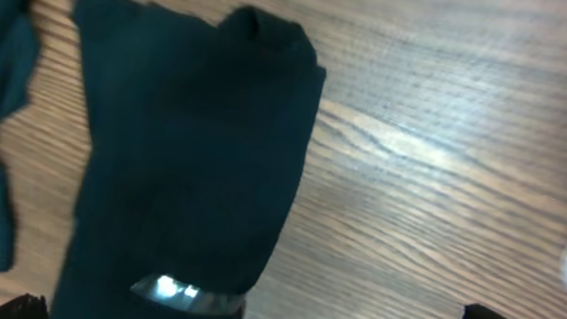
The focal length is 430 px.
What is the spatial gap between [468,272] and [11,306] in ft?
0.680

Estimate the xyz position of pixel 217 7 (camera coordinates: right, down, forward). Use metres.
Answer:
(-0.034, -0.078, 0.218)

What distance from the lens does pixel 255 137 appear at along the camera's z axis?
8.39 inches

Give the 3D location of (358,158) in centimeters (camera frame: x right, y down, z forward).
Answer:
(3.8, 0.0, 22.0)

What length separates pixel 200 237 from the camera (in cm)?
21.7

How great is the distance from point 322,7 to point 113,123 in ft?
0.401

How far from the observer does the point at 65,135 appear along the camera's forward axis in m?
0.226

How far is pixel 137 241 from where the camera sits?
218 millimetres

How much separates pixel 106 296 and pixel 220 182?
0.090 metres

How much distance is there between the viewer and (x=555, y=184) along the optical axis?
217 millimetres

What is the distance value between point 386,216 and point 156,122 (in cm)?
12.7

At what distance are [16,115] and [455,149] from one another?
236 millimetres

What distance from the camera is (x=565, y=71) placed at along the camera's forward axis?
21.3cm

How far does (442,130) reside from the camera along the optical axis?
0.714 feet

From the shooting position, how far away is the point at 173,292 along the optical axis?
8.68 inches

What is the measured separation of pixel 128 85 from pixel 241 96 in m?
0.058

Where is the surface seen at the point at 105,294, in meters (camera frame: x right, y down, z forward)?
(-0.097, 0.074, 0.222)

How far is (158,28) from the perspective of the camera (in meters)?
0.210
